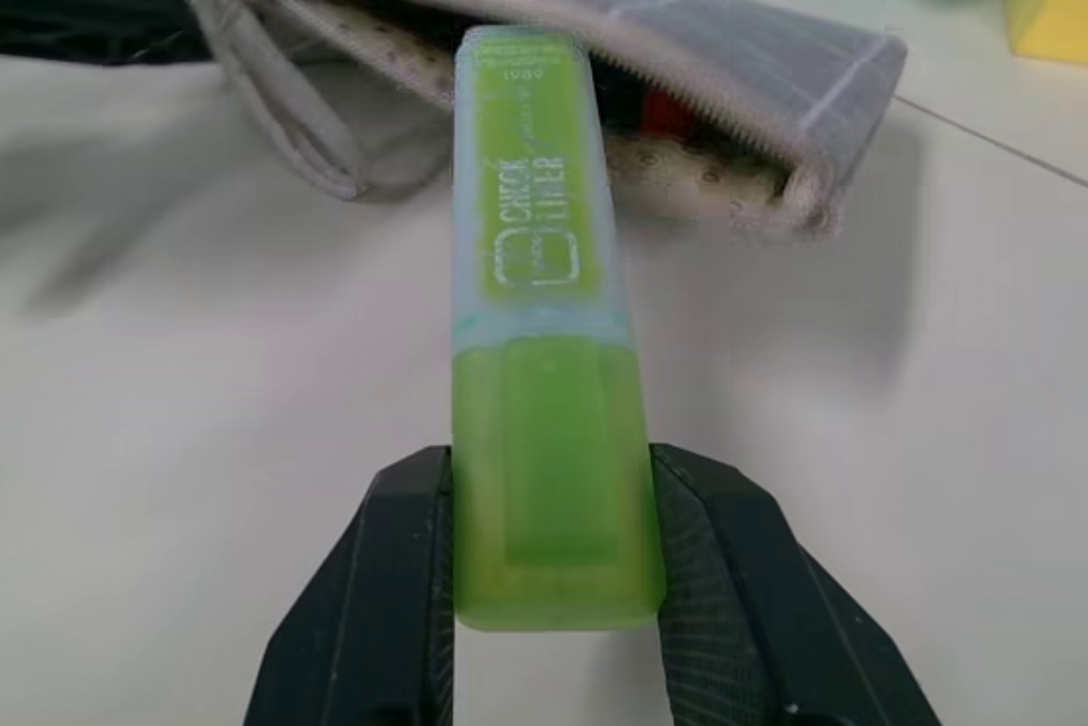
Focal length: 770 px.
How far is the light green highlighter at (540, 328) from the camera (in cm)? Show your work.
True span ≈ 2.4 cm
Endpoints: (452, 329), (630, 327)
Span in the image = √((630 - 452)² + (329 - 327)²) = 178 px
Depth = focal length × true span / span in the image = 770 × 2.4 / 178 = 10.4 cm
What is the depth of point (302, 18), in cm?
18.5
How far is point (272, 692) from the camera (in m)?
0.061
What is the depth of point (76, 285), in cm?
21.3
